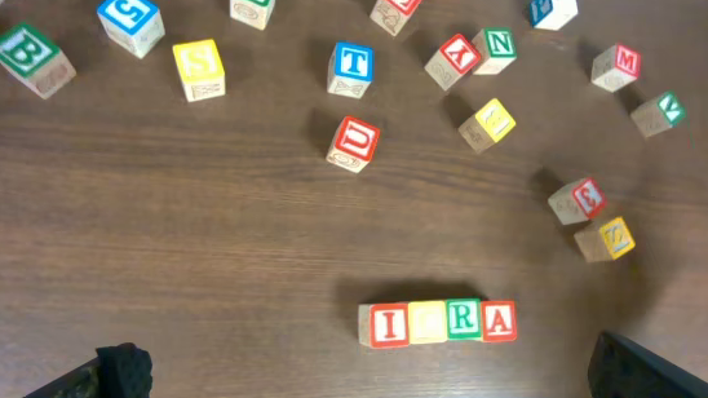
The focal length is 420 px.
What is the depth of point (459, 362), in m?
0.346
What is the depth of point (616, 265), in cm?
41.0
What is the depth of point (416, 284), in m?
0.348
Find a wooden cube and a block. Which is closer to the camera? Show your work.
Wooden cube: at (386, 8), depth ≈ 36.8 cm
Block: at (25, 52), depth ≈ 27.2 cm
Compare the depths: 27.2 < 36.8
Answer: block
